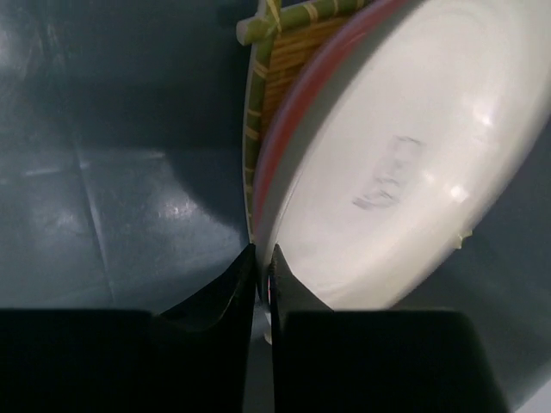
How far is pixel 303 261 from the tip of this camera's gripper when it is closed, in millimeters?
41

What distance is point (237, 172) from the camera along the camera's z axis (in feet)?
0.622

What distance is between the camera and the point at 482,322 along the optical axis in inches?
12.18

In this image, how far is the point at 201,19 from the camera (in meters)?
0.141

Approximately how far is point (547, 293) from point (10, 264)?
1.277 ft

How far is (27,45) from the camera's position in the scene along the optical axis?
118 mm

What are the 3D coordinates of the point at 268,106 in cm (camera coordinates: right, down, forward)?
(-0.3, -4.7, 15.2)

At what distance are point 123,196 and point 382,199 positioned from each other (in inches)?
5.50

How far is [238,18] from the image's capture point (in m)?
0.148

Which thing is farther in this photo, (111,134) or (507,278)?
(507,278)

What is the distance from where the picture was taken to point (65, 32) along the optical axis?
0.121 metres

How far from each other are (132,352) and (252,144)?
0.449 feet

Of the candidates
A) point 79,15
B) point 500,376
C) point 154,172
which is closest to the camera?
point 79,15

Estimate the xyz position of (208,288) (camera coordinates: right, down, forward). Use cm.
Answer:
(-1.8, 2.2, 9.4)

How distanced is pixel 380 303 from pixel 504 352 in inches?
6.03

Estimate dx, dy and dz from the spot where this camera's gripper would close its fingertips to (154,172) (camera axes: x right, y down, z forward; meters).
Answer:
(-0.053, -0.035, 0.016)

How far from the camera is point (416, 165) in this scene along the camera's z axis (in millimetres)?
193

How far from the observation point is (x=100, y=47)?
129 mm

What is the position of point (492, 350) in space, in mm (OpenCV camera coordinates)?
(189, 123, 291)

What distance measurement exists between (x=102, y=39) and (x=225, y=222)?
0.111 metres

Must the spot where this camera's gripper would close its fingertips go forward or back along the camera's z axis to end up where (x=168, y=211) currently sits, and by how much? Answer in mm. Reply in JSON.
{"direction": "forward", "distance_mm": 31}

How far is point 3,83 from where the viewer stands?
0.120 meters

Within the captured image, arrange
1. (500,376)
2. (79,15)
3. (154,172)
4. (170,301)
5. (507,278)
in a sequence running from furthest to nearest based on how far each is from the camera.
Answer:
(507,278), (500,376), (170,301), (154,172), (79,15)

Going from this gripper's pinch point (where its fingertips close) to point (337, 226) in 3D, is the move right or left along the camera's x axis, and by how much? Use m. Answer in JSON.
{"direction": "right", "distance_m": 0.040}

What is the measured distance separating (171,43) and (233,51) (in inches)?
1.12

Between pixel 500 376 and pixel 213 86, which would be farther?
pixel 500 376

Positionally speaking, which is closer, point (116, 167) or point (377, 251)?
point (116, 167)
